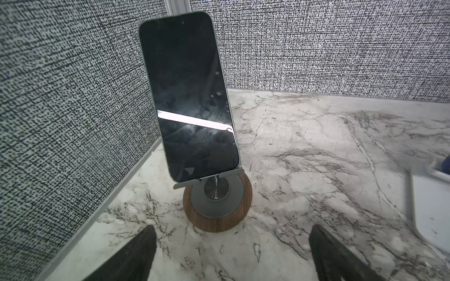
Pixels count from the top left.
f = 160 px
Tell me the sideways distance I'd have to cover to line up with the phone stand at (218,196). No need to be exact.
Left 16mm
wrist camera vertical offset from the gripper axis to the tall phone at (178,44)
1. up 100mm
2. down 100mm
1
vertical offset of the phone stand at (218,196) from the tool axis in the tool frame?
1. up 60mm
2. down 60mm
2
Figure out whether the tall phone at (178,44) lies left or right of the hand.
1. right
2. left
2
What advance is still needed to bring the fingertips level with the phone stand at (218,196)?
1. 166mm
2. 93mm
2
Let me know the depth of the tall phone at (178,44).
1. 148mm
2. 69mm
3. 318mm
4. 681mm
1
